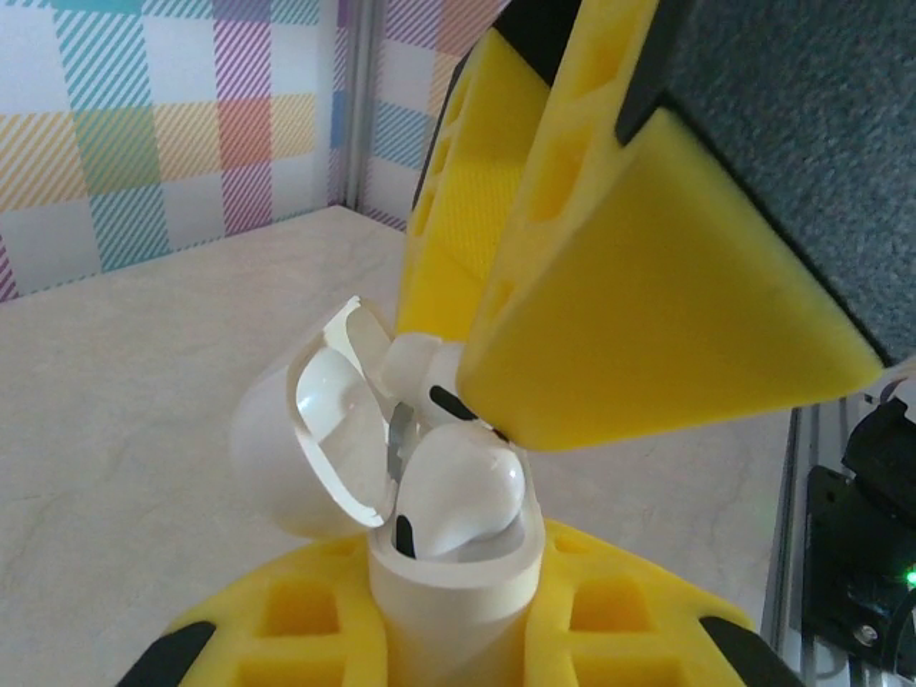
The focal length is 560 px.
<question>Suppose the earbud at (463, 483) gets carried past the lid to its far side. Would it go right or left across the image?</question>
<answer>left</answer>
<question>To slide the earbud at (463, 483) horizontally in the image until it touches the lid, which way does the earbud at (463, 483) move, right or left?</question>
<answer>left</answer>
